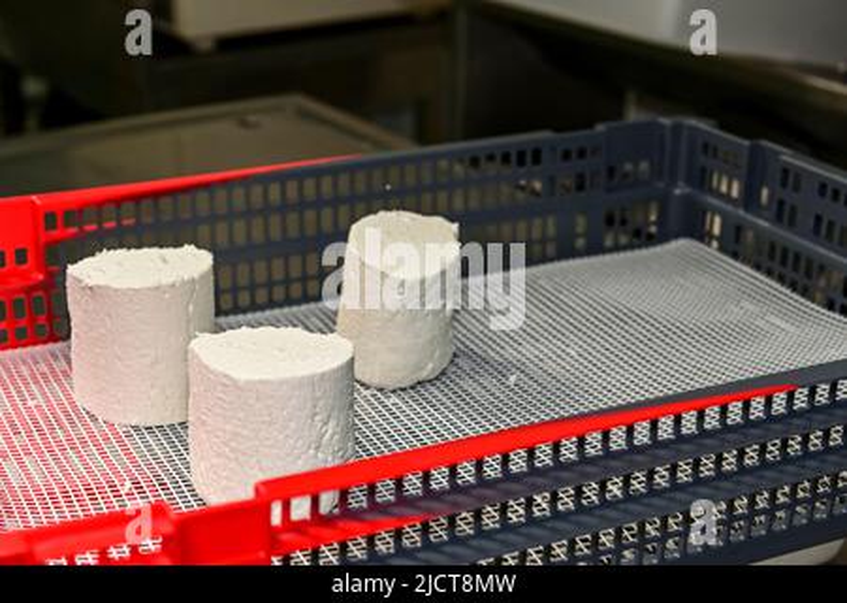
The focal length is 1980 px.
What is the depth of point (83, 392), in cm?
109.7
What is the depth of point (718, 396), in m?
0.95
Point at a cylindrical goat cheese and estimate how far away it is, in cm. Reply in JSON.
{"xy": [399, 296], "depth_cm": 109.7}
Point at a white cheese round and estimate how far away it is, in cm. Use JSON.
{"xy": [138, 330], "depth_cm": 106.2}
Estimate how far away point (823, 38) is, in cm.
142.3
